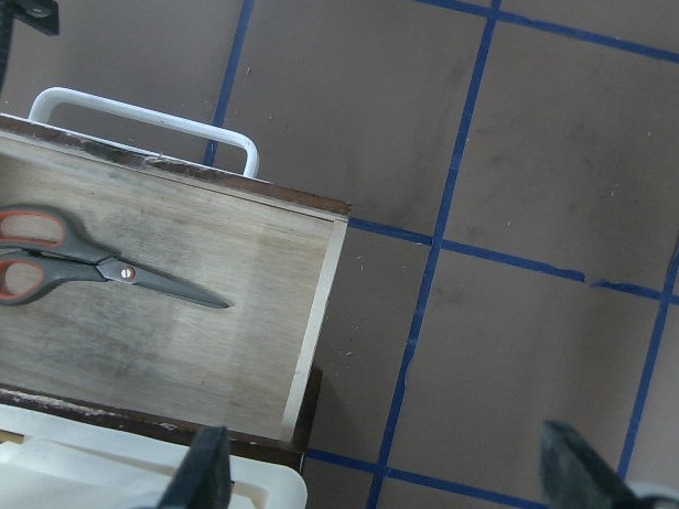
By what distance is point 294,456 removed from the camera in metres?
0.309

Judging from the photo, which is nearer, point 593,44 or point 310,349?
point 310,349

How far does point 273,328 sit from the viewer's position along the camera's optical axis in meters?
0.393

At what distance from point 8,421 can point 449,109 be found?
444 millimetres

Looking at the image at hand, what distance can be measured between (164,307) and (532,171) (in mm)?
372

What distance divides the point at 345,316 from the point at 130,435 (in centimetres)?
25.6

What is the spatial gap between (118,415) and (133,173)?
0.165 m

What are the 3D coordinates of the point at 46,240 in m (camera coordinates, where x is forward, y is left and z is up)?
(0.397, 0.227, 0.011)

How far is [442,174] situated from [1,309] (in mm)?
404

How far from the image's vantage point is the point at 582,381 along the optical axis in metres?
0.516

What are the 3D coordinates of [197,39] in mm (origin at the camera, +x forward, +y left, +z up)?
(517, 143, 218)

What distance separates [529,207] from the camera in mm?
514

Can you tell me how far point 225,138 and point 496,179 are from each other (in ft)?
0.923

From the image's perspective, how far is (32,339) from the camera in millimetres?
394

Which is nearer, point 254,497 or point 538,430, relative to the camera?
point 254,497

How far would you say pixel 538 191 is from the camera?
514mm

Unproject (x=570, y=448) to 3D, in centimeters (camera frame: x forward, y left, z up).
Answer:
(12.7, -5.7, -4.8)

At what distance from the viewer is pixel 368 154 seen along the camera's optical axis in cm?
51.6

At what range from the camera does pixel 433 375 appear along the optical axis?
51.7 centimetres

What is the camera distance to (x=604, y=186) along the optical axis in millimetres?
513

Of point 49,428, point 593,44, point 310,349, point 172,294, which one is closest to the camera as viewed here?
point 49,428

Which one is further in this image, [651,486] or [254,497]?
[651,486]

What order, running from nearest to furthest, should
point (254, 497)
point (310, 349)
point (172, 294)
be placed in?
point (254, 497), point (310, 349), point (172, 294)
